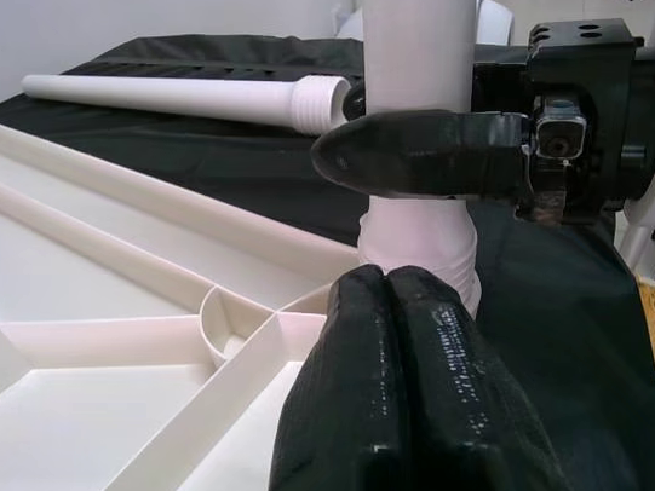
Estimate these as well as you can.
Out of pixel (458, 184) and pixel (503, 387), closest to the camera is pixel (503, 387).
In camera coordinates, pixel (595, 217) has a depth of 15cm.
From the camera's viewpoint, the farther of pixel (132, 289) and pixel (346, 368) is pixel (132, 289).
Pixel (371, 380) is at a depth of 6cm.
